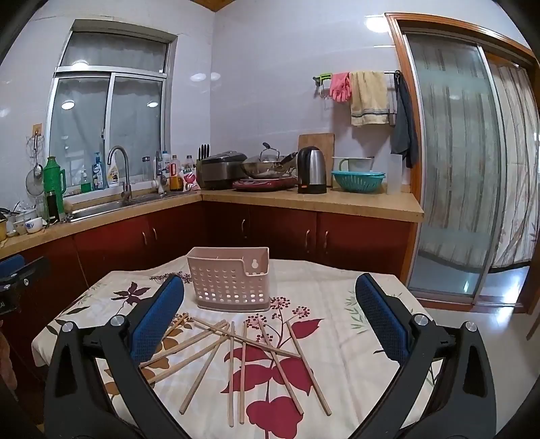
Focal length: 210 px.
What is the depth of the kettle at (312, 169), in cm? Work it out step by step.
Real size ≈ 14.3 cm
Edges: (297, 170), (326, 169)
Size in the image = sqrt((326 - 297)^2 + (170 - 169)^2) = 29 px
Depth = focal length * real size / size in the image = 210 * 14.3 / 29 = 103.6 cm
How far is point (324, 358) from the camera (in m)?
0.313
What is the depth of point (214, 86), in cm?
169.7
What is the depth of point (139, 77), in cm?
122.5
